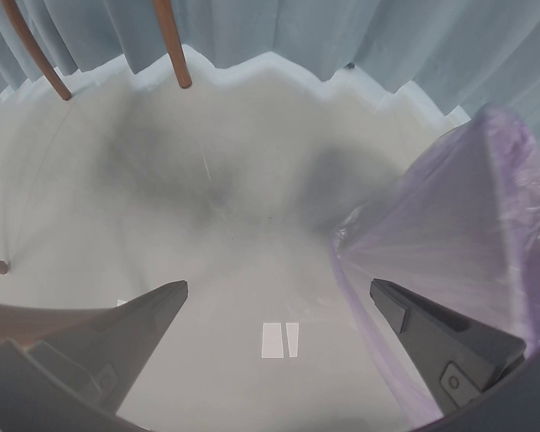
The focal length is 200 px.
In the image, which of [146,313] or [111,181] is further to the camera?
[111,181]

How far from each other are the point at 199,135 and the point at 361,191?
301mm

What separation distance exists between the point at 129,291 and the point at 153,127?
28.1 centimetres

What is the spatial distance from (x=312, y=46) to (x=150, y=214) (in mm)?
418

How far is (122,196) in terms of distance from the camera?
0.28m

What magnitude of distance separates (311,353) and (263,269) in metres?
0.14

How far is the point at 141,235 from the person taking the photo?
26.6 centimetres

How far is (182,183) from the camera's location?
292 mm

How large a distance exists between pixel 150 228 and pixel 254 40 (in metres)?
0.41

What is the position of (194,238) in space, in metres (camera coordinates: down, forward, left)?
(0.034, 0.275, 0.108)

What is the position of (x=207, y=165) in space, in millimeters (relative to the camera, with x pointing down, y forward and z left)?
(-80, 304, 101)

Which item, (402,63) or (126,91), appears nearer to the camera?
(402,63)

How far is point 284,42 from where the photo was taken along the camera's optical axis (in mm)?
319

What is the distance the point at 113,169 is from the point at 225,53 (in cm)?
30.5

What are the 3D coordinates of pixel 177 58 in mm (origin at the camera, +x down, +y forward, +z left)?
(-280, 269, 174)

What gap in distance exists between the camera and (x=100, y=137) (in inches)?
11.52

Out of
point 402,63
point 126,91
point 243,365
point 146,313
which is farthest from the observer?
point 126,91

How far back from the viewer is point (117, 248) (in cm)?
25.6

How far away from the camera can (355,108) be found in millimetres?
375

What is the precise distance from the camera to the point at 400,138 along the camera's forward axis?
1.212ft

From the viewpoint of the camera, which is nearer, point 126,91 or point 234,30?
point 234,30

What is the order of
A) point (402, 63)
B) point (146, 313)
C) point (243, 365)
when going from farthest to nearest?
point (402, 63)
point (243, 365)
point (146, 313)

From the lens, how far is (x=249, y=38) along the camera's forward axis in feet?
0.97
